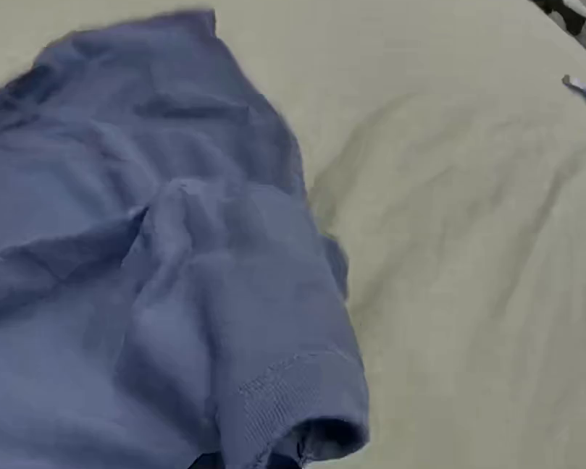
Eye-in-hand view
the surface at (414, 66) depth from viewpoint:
39.2 cm.
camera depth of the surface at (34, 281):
15.6 cm.
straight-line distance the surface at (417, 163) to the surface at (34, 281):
25.3 cm.
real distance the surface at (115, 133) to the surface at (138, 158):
4.2 cm.
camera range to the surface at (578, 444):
17.6 cm.
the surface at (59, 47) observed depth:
27.5 cm.
